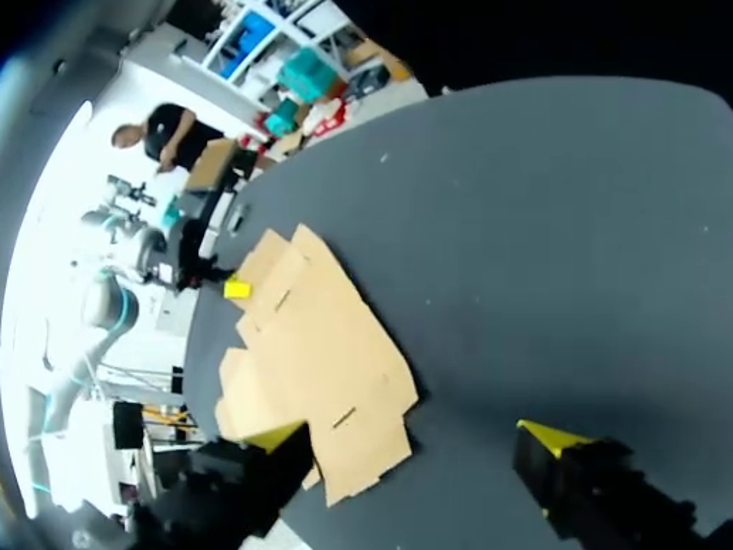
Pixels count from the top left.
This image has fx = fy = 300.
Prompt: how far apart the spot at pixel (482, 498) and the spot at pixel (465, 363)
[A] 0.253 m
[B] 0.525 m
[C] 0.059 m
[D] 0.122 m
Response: D

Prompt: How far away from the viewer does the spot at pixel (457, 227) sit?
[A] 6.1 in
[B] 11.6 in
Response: B

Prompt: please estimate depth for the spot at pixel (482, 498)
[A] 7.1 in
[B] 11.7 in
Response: A

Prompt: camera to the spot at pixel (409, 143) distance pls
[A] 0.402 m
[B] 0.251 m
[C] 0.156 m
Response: A

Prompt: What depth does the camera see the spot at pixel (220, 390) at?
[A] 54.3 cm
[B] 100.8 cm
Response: A

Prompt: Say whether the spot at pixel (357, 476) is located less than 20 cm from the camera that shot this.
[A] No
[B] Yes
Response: A

